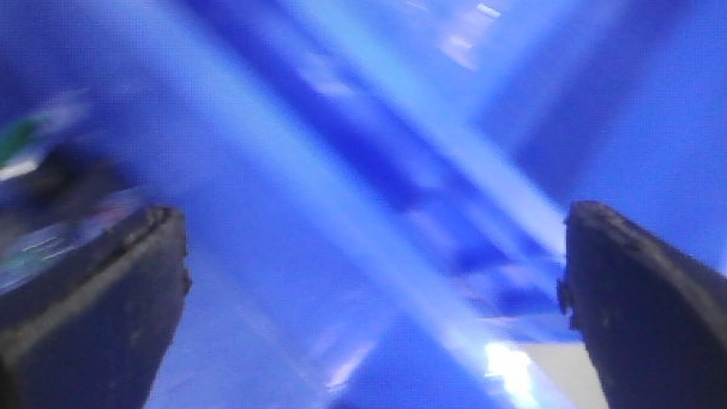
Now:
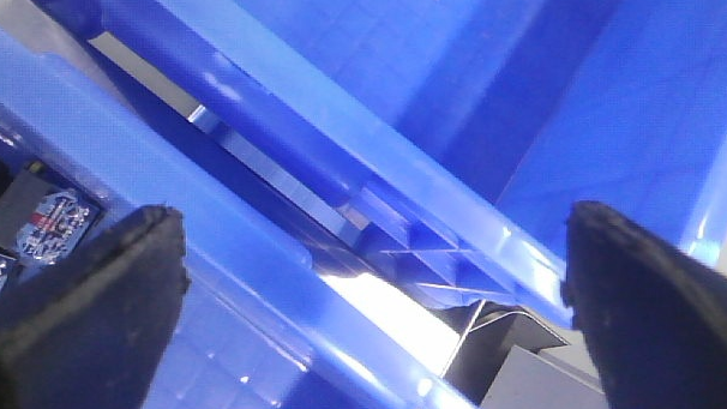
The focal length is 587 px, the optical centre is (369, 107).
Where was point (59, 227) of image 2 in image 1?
hidden
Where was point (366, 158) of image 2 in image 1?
[460, 153]
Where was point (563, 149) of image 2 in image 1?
hidden
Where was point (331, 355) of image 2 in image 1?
[431, 323]
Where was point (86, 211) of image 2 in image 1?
hidden
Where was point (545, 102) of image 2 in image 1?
[565, 171]
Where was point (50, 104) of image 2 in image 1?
[204, 67]
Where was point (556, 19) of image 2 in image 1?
[573, 98]
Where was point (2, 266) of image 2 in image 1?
hidden
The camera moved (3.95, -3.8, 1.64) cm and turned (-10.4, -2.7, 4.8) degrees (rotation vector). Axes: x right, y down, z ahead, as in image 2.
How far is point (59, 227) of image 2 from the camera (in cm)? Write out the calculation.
Match in image 1: hidden, so can't triangulate
Depth ~ 25.5 cm
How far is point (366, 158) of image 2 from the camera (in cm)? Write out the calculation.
Match in image 1: (460, 153)
Lens distortion: small
With the camera's turn undone = (460, 153) rotated by (10.4, 2.7, -4.8) degrees = (488, 37)
Parallax in x = 488 - 366 = 122 px
Pixels from centre = 488 - 369 = 119 px
Depth = (focal length * move right - pixels from centre * move ahead) / parallax = (587 * 3.95 - 119 * 1.64) / 122 = (2318.65 - 195.16) / 122 = 2123.49 / 122 = 17.4 cm
